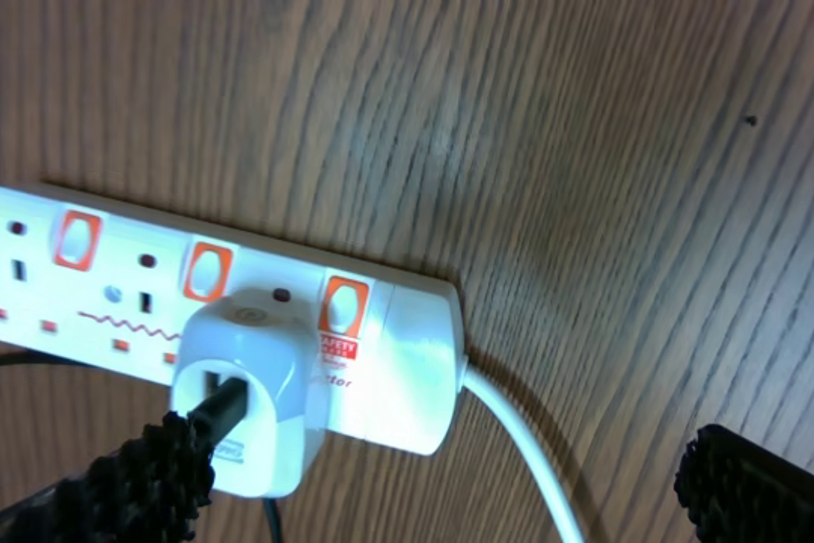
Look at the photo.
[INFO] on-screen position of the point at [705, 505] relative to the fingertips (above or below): below
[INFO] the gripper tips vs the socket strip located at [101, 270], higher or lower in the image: lower
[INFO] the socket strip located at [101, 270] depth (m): 0.189
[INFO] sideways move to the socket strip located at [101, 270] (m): left by 0.139
